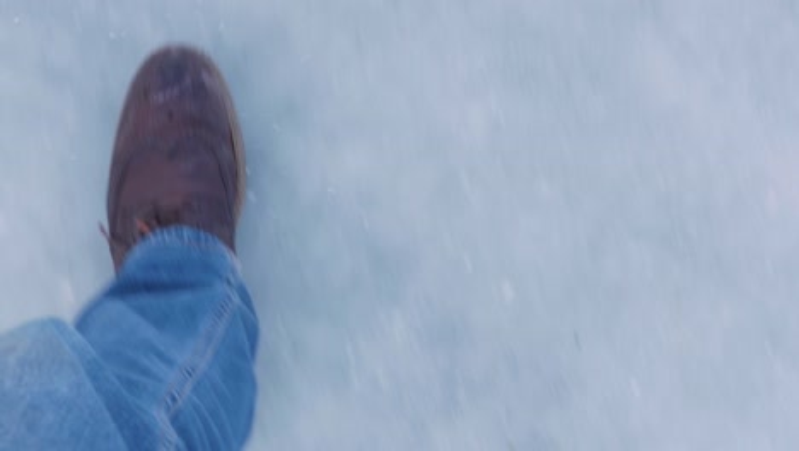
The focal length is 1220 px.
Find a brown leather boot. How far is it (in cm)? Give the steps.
Position in the image: (174, 152)
Endpoints: (118, 269), (190, 48)
Size in the image = √((190 - 118)² + (269 - 48)²) = 232 px
Physical size ≈ 19.0 cm
Depth = focal length × physical size / size in the image = 1220 × 19.0 / 232 = 99.9 cm
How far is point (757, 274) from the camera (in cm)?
102.4
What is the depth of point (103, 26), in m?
1.021
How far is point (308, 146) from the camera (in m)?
1.026
